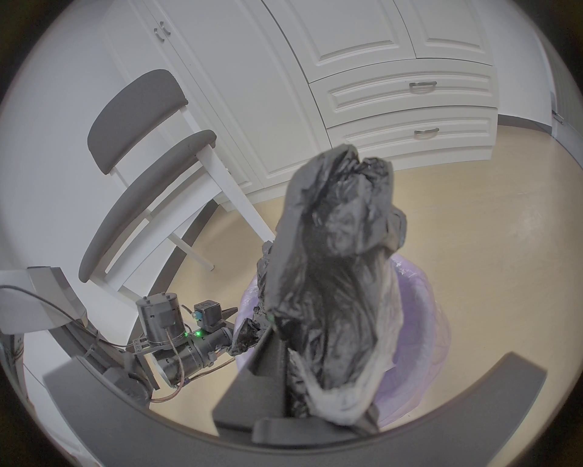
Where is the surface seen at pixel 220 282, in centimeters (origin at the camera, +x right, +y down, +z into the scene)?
(-30.1, 20.8, 62.1)

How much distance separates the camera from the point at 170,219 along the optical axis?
212 mm

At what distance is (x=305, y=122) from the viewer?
0.54 meters

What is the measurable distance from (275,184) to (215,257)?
496 mm

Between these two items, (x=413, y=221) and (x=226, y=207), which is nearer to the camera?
(x=413, y=221)

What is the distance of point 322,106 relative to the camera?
47.7 centimetres

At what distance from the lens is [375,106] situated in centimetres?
42.7

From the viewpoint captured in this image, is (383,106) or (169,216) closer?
(169,216)

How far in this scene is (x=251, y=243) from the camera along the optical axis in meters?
0.71

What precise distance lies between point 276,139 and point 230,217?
593 mm

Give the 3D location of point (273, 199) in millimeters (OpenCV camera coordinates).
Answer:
(-102, -196, 892)

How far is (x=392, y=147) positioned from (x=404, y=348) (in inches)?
27.36

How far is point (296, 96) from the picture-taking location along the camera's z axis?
0.47 m

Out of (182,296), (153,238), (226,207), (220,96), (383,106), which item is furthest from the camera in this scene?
(226,207)

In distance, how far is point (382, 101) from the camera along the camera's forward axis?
1.327ft

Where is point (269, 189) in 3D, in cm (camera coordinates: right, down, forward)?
(-12.2, -24.3, 85.4)

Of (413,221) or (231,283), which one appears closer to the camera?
(413,221)

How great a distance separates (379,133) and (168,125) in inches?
39.67

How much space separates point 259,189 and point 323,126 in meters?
0.47

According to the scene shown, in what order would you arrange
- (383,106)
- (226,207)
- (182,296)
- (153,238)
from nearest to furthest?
1. (153,238)
2. (383,106)
3. (182,296)
4. (226,207)

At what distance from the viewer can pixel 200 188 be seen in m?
0.22

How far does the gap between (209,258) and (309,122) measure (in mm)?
802

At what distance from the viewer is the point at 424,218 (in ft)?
1.34
